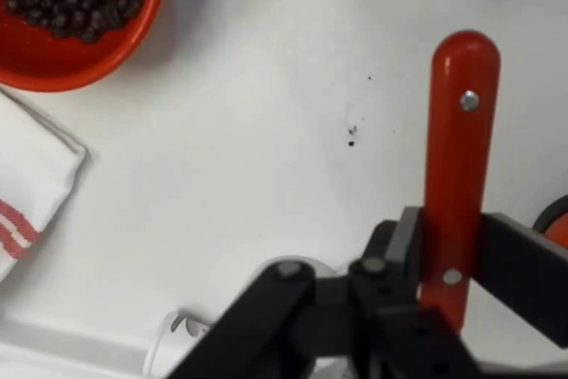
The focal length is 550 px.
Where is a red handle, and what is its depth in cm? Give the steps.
Location: (464, 135)
Opposite edges: (425, 176), (484, 184)
Span in the image = √((484 − 425)² + (184 − 176)²) = 60 px
Actual span ≈ 1.6 cm
Depth = focal length × actual span / span in the image = 550 × 1.6 / 60 = 14.7 cm
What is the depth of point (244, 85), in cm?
32.7
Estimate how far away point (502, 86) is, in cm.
29.8
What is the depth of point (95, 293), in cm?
40.7
